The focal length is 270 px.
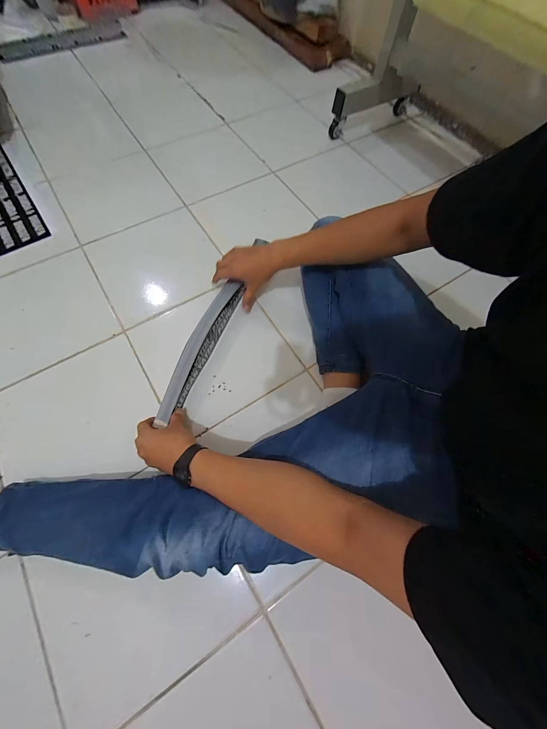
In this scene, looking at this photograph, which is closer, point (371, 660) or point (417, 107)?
point (371, 660)

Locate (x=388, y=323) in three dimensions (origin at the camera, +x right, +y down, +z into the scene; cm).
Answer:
(21.1, -7.5, 49.1)

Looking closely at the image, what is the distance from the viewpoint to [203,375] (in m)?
0.579

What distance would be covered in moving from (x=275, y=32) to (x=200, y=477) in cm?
171.1

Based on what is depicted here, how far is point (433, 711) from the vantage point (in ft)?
1.272

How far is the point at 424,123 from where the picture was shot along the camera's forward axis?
974 millimetres

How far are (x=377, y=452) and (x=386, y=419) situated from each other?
52 millimetres

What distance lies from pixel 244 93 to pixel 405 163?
2.276ft

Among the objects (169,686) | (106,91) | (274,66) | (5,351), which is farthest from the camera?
(274,66)

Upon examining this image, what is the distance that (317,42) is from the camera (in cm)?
108.7

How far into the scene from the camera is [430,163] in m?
0.868

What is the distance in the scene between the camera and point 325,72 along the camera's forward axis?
1.112 m

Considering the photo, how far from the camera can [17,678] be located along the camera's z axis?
40.3cm

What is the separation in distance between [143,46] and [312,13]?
67.6 cm

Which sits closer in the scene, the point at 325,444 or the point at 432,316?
the point at 325,444

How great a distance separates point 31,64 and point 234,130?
3.143 feet

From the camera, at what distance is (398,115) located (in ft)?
3.209

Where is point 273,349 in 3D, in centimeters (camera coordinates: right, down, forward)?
(0.0, -3.5, 61.3)

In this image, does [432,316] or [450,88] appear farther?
[450,88]

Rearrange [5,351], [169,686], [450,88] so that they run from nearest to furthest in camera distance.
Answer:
[169,686], [5,351], [450,88]

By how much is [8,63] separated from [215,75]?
0.811 meters

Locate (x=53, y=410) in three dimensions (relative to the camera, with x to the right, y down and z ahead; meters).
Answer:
(-0.438, 0.091, 0.535)

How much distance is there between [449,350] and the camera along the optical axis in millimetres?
427
